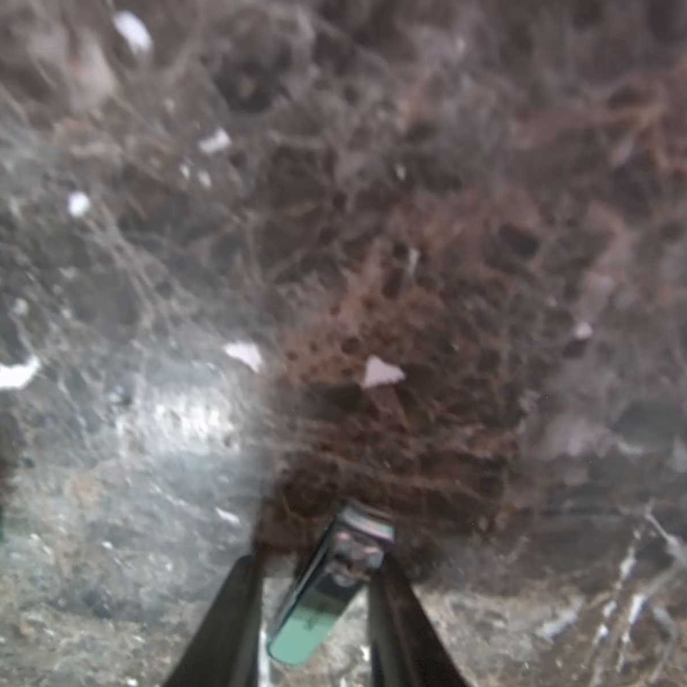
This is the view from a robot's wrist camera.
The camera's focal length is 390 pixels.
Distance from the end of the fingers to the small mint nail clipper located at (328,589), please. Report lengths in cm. 0.7 centimeters
